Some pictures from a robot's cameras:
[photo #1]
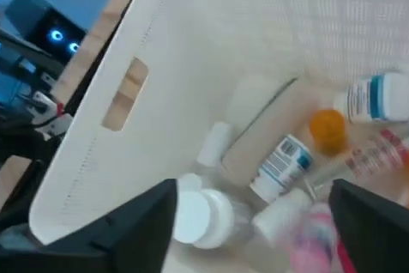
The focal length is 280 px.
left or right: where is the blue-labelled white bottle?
right
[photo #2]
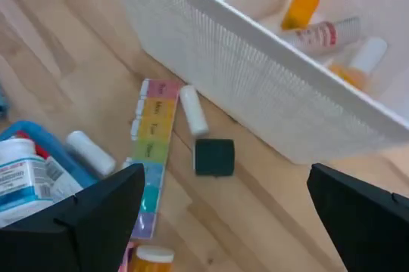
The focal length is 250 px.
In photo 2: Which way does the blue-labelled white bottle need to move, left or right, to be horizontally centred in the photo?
right
